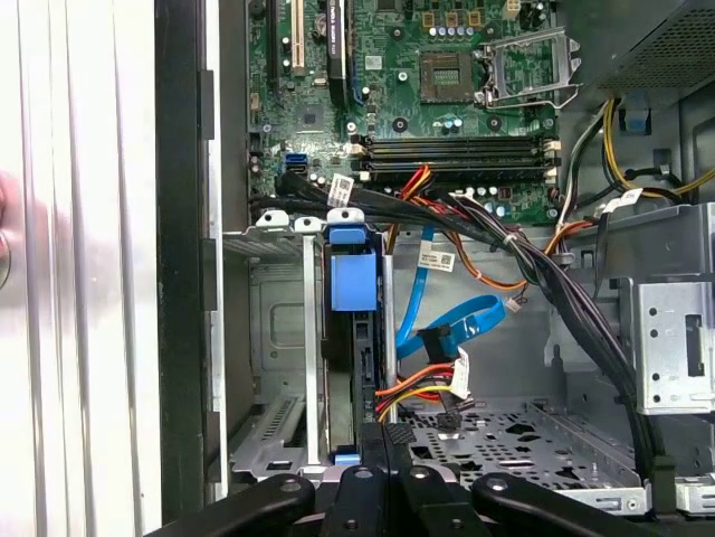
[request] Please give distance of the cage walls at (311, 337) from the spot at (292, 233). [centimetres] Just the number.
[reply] 5.2
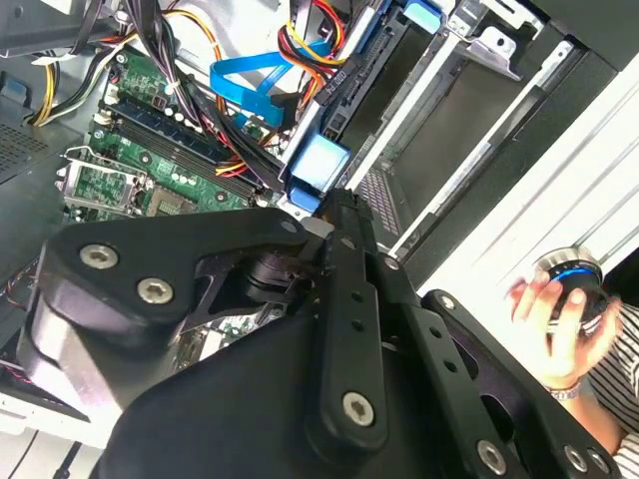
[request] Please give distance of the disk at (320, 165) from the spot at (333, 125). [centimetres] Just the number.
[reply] 2.2
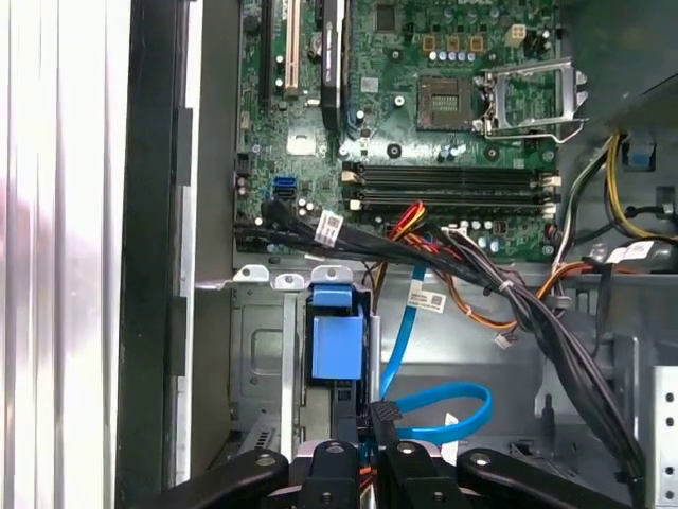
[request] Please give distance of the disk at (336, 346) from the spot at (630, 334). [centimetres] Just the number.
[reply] 17.6
